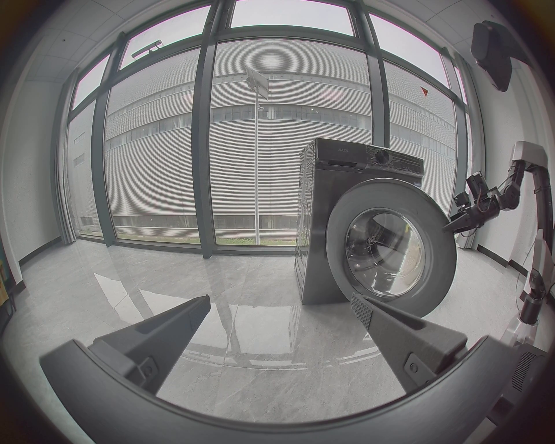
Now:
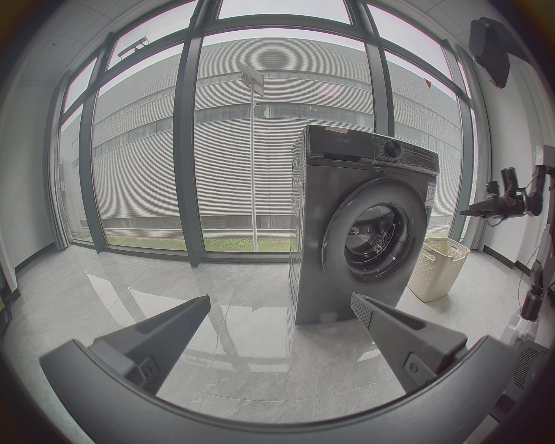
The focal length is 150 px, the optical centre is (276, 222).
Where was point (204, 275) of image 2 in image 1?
[216, 265]
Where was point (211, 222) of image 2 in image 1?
[223, 217]
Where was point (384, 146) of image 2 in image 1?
[375, 154]
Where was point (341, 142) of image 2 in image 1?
[341, 152]
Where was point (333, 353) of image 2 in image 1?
[336, 328]
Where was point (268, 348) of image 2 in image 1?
[280, 324]
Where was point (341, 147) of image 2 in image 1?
[341, 156]
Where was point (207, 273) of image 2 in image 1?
[219, 264]
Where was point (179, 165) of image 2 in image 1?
[196, 164]
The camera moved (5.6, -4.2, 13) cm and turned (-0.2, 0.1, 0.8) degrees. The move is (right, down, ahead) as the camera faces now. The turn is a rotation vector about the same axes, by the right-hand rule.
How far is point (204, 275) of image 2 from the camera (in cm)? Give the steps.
In image 1: (216, 265)
Lens distortion: too large to triangulate
Depth by eye ≈ 102.2 cm
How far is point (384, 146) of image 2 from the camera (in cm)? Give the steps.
In image 1: (375, 154)
Lens distortion: too large to triangulate
Depth by eye ≈ 39.1 cm
